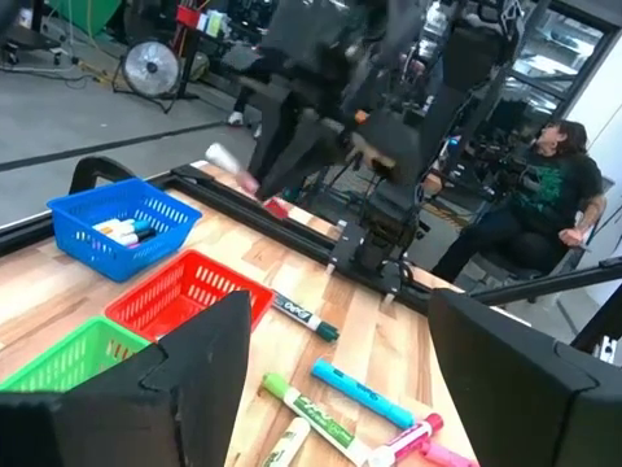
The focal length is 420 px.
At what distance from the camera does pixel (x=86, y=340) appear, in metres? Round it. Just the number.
0.3
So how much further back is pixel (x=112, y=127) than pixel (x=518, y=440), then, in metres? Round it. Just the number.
3.2
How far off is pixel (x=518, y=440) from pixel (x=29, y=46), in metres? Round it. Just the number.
4.5
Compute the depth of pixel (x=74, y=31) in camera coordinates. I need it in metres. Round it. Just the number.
4.6
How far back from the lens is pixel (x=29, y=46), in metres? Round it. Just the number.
3.5
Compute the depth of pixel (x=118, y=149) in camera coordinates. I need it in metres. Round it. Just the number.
2.9
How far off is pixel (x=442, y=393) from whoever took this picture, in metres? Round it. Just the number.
0.5
